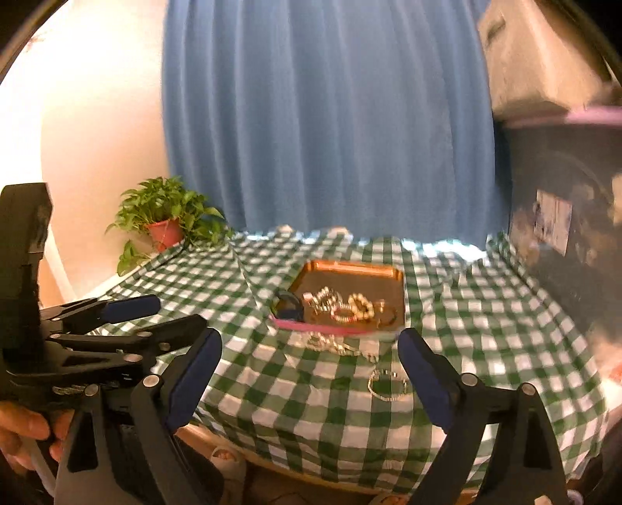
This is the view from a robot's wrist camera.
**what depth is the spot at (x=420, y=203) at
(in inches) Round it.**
Somewhere near 25 inches.

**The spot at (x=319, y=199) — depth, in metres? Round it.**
The camera is 0.79 metres from the spot at (x=319, y=199).

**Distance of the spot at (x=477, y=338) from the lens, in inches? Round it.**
Roughly 13 inches.

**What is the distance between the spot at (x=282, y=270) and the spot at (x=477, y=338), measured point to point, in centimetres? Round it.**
Around 48 centimetres.

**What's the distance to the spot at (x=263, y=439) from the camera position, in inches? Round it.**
Around 11 inches.

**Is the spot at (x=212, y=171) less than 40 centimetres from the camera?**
No

